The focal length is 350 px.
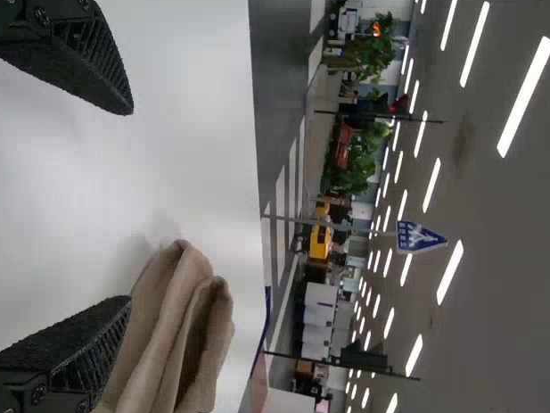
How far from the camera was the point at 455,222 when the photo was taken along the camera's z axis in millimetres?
5400

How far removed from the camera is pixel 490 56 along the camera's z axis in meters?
4.822

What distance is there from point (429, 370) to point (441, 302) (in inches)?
45.76

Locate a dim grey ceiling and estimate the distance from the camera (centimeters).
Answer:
(488,289), 405.8 centimeters

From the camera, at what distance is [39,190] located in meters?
0.218

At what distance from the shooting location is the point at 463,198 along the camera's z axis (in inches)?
203.99

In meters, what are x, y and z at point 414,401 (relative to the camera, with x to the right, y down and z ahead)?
(2.453, 3.447, 6.149)

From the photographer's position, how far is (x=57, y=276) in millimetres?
241

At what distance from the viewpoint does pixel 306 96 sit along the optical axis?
21.552 feet

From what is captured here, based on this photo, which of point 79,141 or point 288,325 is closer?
point 79,141

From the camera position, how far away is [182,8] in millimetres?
349

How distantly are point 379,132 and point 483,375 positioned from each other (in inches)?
335.37

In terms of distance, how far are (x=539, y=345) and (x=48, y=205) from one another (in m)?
3.849

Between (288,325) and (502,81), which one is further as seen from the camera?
(288,325)

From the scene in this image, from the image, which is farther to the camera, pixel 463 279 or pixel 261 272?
pixel 463 279

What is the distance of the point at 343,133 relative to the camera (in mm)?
11236

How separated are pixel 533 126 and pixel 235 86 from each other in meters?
4.023

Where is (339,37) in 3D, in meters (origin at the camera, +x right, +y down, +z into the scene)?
(1.624, -4.294, 8.797)
